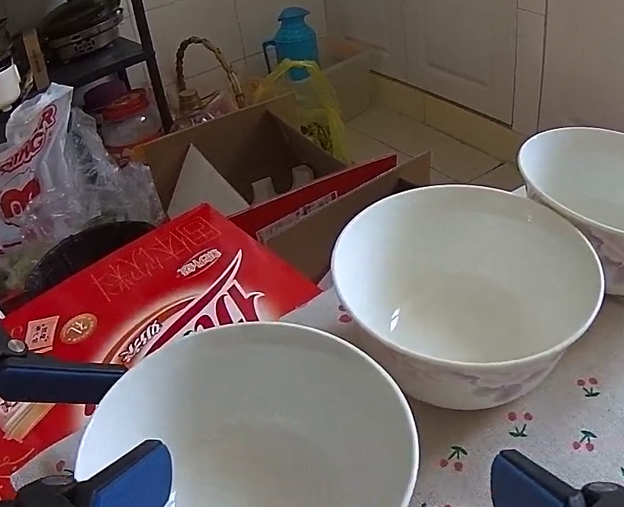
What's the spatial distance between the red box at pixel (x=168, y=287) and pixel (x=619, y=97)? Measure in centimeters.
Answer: Around 102.2 cm.
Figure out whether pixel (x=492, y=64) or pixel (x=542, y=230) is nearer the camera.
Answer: It's pixel (x=542, y=230).
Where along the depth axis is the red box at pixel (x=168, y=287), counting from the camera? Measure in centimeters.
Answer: That's 53.8 cm.
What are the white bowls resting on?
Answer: A cherry-patterned cloth
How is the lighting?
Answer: Soft indoor daylight, fairly even
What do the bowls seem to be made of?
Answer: They seem to be made of glazed ceramic.
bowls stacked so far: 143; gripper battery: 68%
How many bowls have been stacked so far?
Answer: So far, 143 bowls have been stacked.
